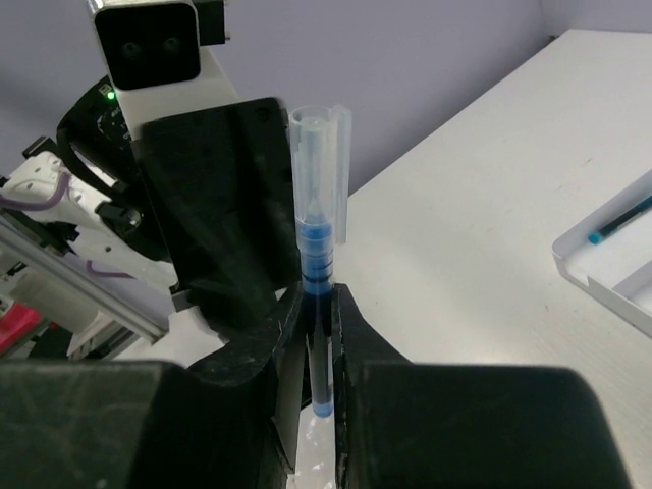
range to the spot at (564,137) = 23 inches
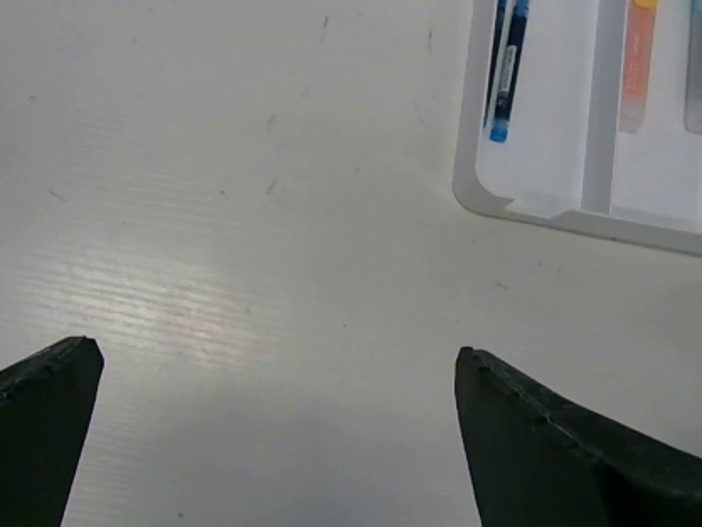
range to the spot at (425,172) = 15 inches
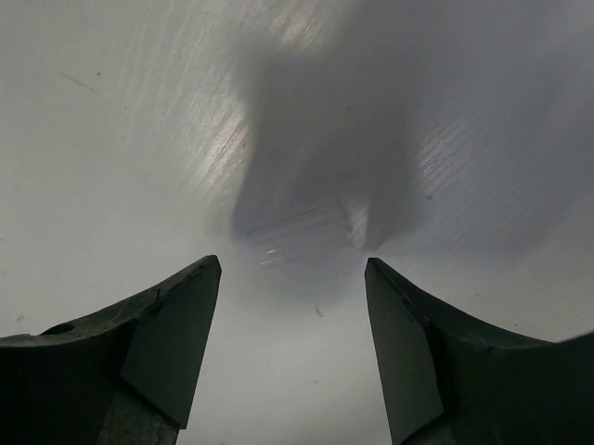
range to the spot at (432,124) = 5 inches
